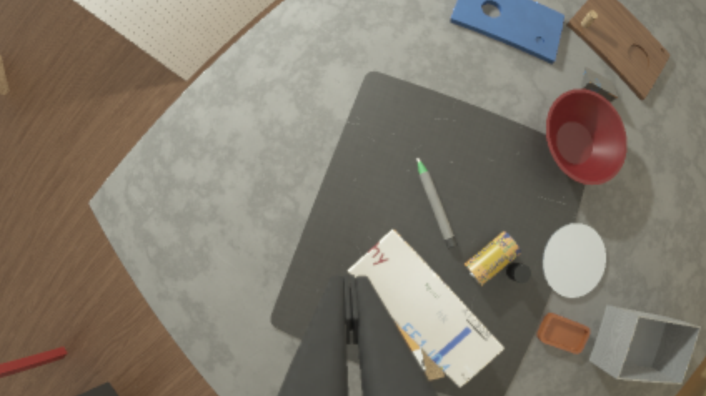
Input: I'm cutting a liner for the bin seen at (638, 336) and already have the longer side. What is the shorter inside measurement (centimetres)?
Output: roughly 7.5 cm
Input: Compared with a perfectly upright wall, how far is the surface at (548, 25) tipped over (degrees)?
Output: roughly 90 degrees
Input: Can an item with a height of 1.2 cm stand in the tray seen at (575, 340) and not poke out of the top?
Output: no
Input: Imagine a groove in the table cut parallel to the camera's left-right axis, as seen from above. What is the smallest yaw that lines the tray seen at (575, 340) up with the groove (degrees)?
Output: roughly 23 degrees
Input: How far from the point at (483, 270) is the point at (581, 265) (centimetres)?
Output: roughly 14.5 cm
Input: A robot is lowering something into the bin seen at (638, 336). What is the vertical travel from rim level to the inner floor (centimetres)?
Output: roughly 7.4 cm
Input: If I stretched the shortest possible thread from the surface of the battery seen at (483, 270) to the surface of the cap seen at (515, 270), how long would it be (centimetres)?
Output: roughly 0.7 cm
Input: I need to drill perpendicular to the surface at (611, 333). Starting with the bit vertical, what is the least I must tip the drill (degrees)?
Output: roughly 90 degrees
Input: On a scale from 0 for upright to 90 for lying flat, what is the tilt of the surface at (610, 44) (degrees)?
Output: roughly 90 degrees
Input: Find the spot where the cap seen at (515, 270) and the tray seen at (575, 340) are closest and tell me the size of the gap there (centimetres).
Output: roughly 6.5 cm
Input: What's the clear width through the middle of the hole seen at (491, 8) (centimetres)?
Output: roughly 3.0 cm
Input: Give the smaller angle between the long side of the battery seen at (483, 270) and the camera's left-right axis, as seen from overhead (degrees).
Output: roughly 38 degrees
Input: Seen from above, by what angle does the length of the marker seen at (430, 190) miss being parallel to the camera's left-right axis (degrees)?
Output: roughly 69 degrees
